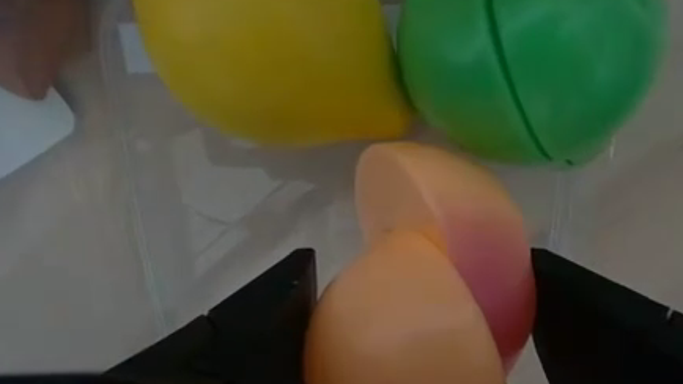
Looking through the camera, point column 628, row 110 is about 0.09 m away.
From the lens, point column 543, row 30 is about 0.08 m away.
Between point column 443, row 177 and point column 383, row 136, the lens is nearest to point column 443, row 177.
